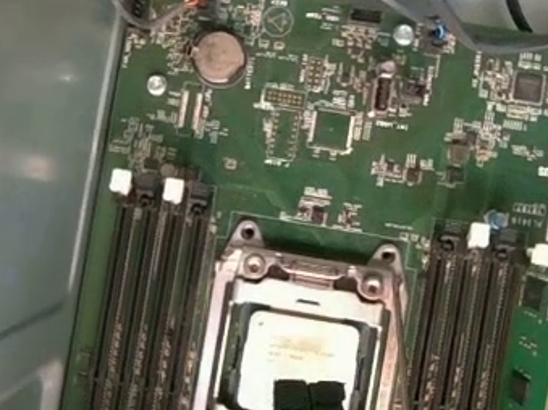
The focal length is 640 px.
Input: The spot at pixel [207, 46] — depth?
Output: Estimated at 24.8 centimetres.
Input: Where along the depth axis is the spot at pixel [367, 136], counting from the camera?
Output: Depth: 25.3 centimetres.
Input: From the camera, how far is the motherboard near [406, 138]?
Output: Looks like 25.3 centimetres.
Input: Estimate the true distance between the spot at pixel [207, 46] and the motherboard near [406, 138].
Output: approx 8.6 centimetres
